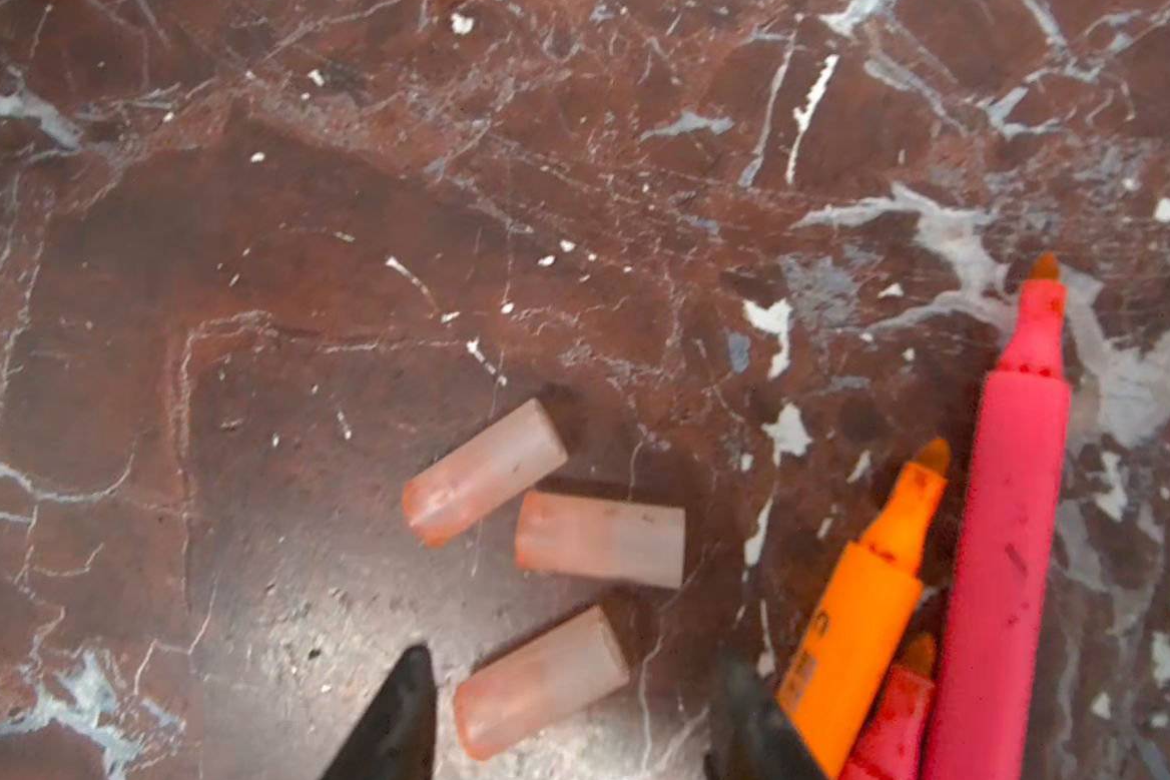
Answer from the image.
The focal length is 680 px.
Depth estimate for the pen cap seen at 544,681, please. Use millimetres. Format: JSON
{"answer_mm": 142}
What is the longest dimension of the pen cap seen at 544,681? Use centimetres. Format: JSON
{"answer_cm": 3.7}
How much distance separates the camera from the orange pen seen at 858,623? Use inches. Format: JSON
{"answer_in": 5.2}
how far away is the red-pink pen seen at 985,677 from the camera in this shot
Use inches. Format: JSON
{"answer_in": 5.0}
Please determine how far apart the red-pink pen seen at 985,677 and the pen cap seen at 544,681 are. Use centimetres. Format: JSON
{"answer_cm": 8.5}
